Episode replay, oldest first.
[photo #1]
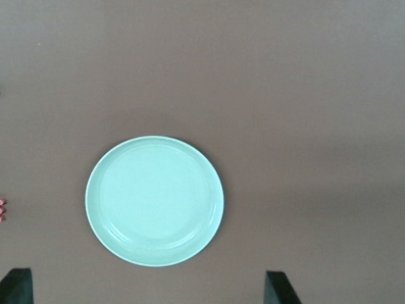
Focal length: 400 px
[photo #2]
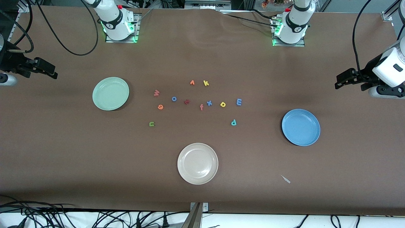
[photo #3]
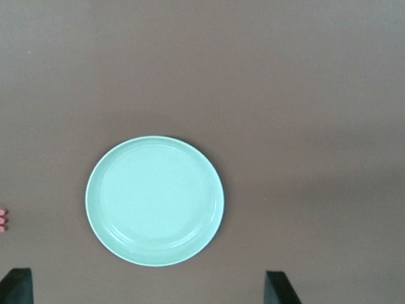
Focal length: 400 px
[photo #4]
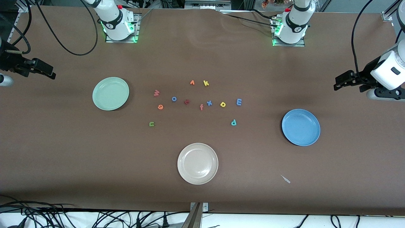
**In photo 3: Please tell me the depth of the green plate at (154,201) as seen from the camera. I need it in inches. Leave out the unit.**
23.0

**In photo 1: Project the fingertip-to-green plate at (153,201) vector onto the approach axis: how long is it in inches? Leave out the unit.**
16.3

